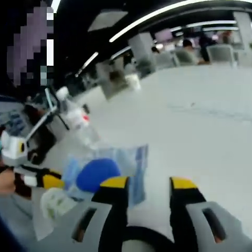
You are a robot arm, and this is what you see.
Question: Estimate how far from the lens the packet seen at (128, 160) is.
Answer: 187 mm

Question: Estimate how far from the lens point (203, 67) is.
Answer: 515 mm

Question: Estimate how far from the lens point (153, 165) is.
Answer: 171 mm

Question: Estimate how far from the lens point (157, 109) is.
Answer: 316 mm

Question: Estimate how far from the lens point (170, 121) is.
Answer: 243 mm

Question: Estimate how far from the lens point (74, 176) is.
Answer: 222 mm

